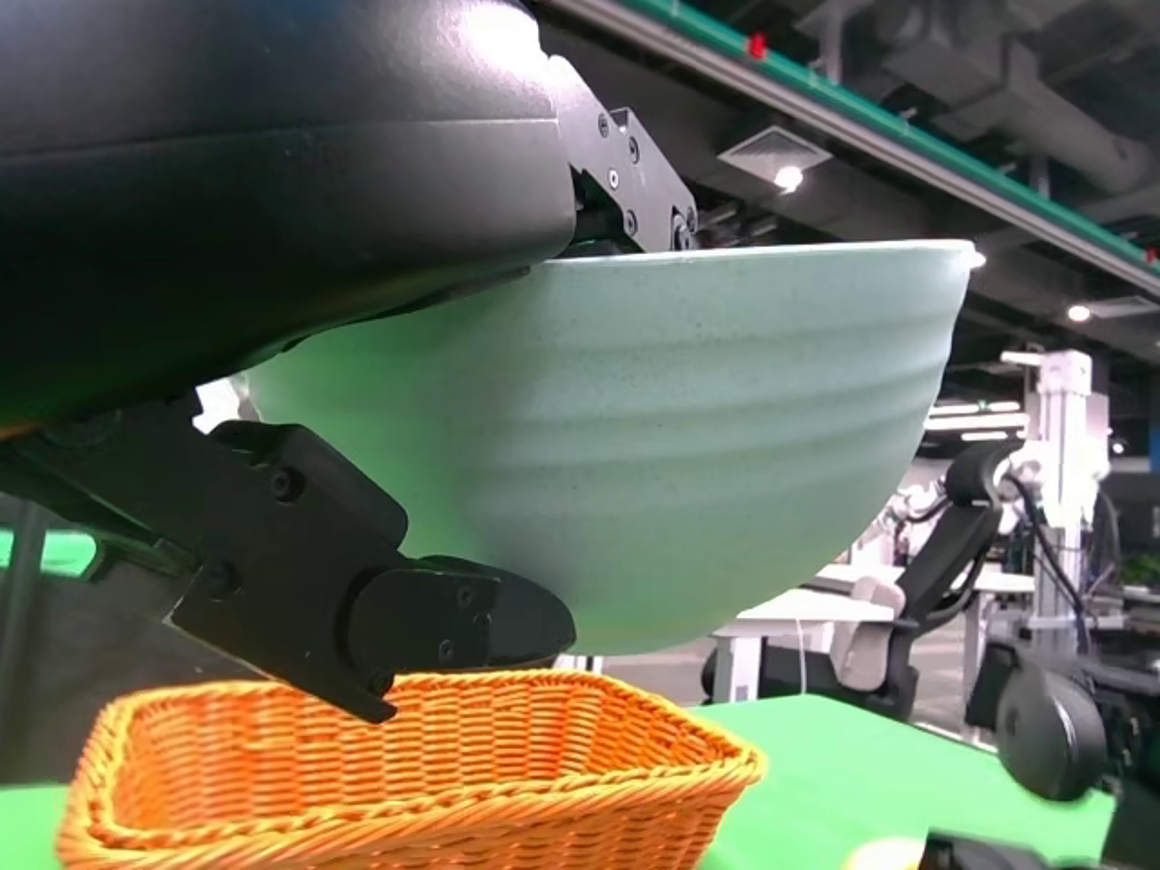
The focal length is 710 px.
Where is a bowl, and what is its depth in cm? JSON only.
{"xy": [658, 435], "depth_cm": 12.9}
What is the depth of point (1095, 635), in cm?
244.2
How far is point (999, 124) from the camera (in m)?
4.048
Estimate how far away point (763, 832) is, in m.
0.446
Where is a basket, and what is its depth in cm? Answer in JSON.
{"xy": [573, 729], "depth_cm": 44.9}
